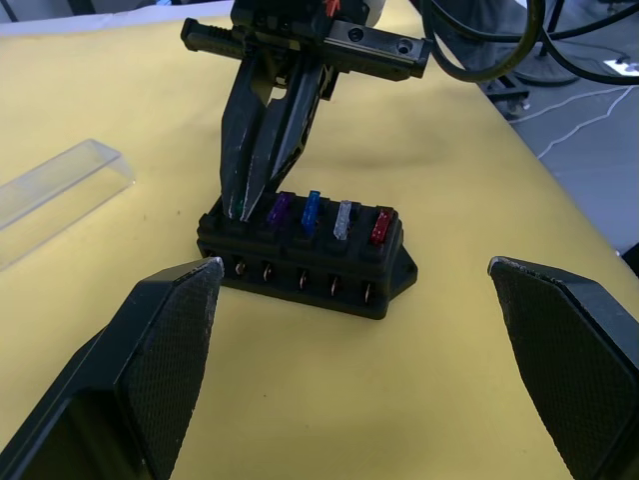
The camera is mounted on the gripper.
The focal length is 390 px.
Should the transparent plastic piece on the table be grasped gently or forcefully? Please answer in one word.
Gently
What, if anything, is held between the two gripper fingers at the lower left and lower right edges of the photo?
Nothing
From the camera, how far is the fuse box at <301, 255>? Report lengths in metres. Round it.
Close to 0.17 m.
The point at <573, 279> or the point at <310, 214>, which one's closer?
The closer one is the point at <573, 279>.
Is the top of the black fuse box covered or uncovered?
Uncovered
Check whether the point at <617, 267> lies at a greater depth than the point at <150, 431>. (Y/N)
Y.
